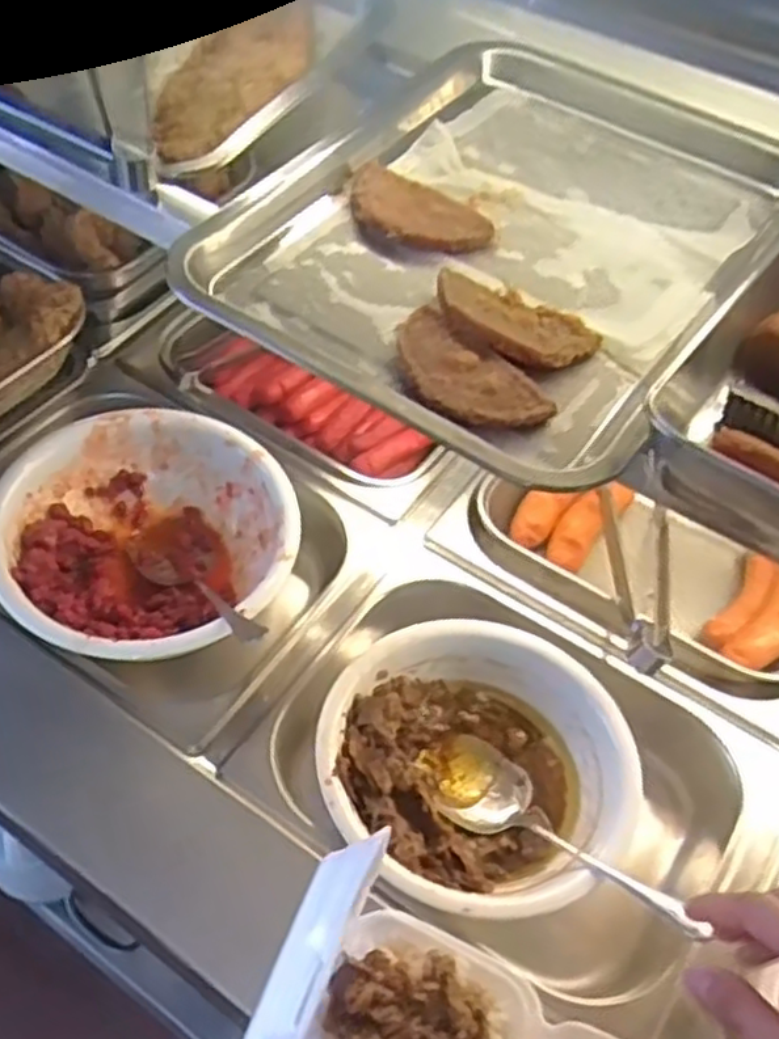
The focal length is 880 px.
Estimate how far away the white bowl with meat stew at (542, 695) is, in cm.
64.0
